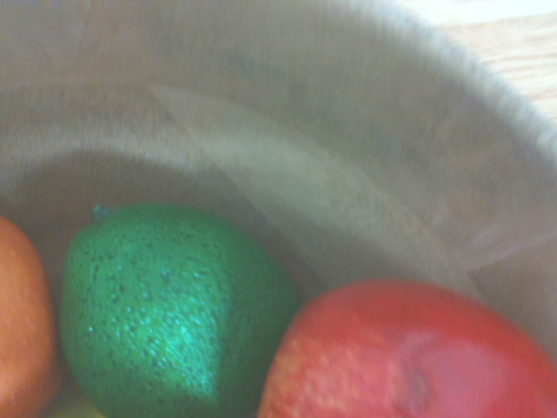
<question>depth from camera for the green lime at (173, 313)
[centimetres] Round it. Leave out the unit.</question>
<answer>14</answer>
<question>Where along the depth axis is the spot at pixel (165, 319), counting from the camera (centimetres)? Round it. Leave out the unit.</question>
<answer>14</answer>
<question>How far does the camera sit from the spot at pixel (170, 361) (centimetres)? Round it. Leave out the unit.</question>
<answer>14</answer>
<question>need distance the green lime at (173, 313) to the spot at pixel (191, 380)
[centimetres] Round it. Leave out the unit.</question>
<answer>2</answer>
